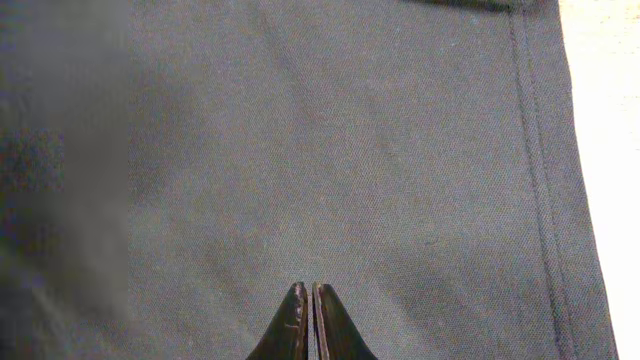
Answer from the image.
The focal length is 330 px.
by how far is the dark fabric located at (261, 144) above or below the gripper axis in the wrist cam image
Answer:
Up by 23 millimetres.
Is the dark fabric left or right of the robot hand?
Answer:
Left.
